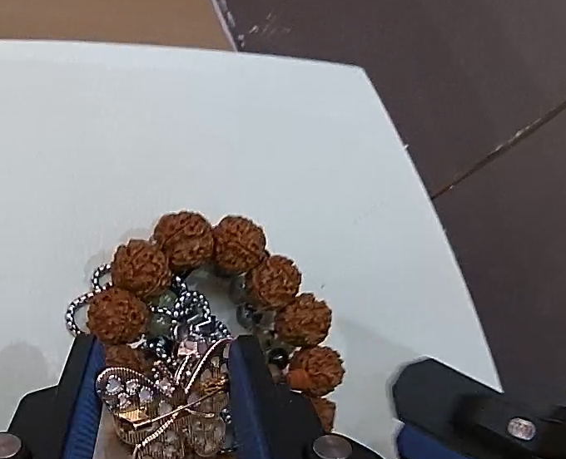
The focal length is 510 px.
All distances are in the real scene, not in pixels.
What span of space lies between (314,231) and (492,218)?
1.524 feet

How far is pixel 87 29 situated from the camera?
2.589ft

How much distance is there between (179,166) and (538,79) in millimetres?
525

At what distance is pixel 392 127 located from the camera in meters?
0.303

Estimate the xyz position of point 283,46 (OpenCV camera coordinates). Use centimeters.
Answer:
(1.0, -33.0, 89.1)

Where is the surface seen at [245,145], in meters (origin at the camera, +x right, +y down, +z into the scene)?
(-0.016, -0.037, 0.227)

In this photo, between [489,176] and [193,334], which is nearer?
[193,334]

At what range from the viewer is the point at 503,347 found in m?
0.604

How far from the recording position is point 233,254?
164mm

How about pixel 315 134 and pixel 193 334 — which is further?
pixel 315 134

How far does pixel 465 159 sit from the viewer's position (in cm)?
64.1

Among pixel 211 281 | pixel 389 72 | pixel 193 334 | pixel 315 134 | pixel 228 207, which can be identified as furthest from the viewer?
pixel 389 72

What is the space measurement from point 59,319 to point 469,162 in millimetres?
593

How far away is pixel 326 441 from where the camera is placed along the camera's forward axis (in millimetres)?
82

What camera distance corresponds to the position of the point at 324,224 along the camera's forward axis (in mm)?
234

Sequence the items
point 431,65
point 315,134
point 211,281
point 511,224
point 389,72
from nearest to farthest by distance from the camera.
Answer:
point 211,281, point 315,134, point 511,224, point 431,65, point 389,72

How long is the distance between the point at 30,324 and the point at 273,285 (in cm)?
7.8

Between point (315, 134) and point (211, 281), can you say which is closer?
point (211, 281)

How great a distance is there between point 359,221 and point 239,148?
0.070m

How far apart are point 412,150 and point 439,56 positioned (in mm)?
137

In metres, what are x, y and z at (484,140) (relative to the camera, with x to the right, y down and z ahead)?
(0.263, -0.110, 0.617)

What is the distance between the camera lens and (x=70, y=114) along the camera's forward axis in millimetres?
180

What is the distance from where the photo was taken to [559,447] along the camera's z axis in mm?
99
